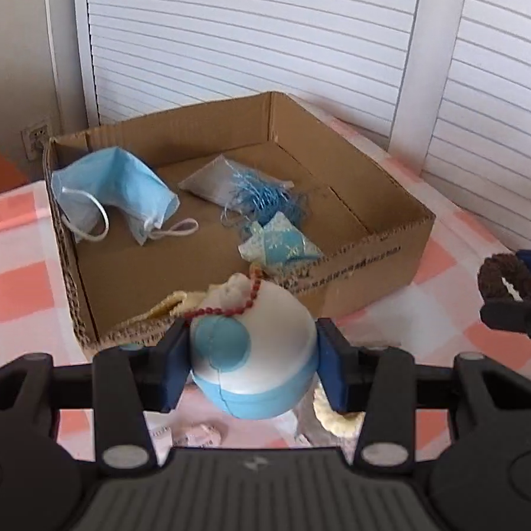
Query: Can the hand, opened 2 in, get around the white-and-blue plush toy?
(a) Yes
(b) No
Result: (a)
Query: What's the depth to the white-and-blue plush toy?
(a) 18.0 in
(b) 9.3 in
(c) 2.5 in
(d) 4.8 in
Result: (d)
Query: Pick the farther one: the cardboard box or the brown scrunchie.
(a) the brown scrunchie
(b) the cardboard box
Result: (b)
